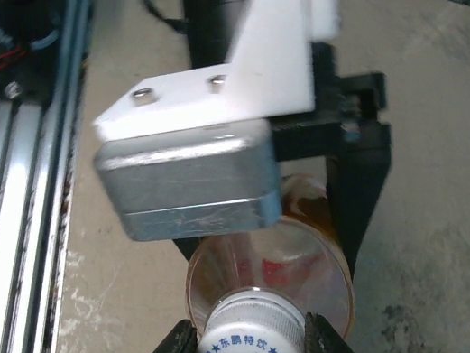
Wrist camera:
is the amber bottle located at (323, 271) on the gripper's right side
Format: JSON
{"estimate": true}
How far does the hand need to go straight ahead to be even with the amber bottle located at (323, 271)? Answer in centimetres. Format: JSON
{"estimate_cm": 3.4}
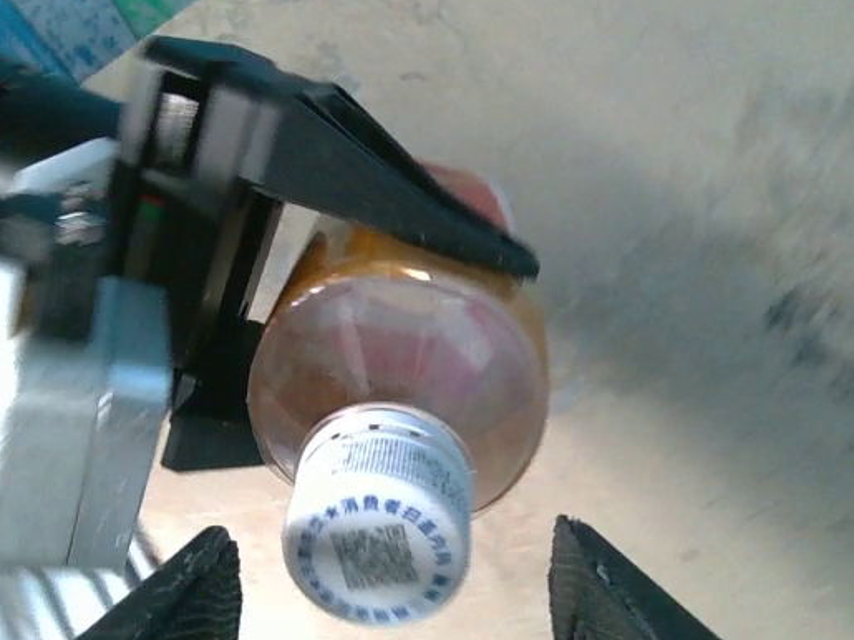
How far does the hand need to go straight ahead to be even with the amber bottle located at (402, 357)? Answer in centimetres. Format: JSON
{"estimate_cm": 4.5}
